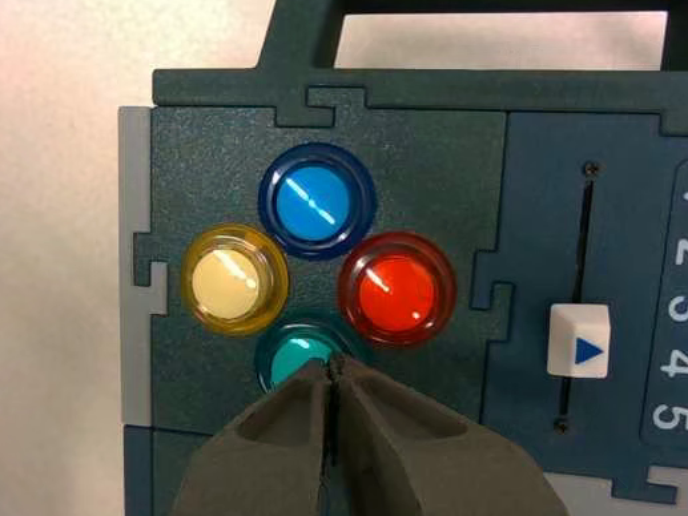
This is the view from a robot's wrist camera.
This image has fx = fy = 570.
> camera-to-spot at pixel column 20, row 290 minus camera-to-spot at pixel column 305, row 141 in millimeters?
107 mm.
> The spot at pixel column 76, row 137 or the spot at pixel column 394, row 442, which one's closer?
The spot at pixel column 394, row 442.
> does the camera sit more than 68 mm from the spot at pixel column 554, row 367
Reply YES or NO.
YES.
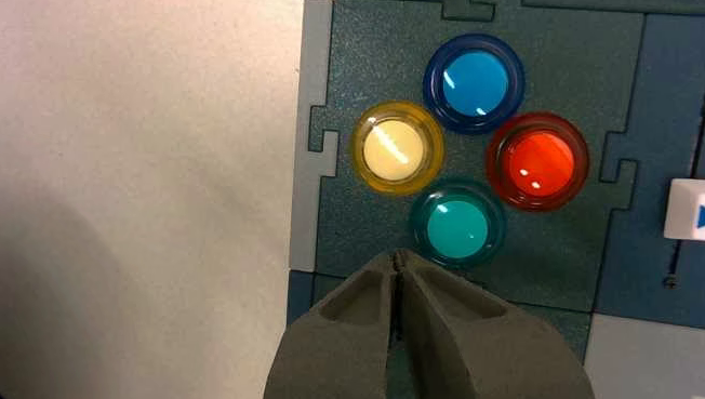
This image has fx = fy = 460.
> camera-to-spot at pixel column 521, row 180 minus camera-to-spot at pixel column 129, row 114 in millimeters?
-128 mm.
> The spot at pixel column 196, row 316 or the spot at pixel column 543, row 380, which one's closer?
The spot at pixel column 543, row 380.
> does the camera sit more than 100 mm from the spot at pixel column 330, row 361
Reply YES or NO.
NO.
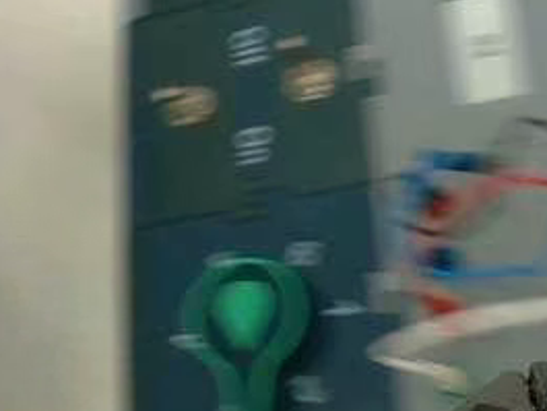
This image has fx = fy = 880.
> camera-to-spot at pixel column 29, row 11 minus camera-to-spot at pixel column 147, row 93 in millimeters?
164 mm.
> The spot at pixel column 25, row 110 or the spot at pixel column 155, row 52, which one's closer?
The spot at pixel column 155, row 52.
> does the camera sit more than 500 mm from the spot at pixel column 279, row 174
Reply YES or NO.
NO.
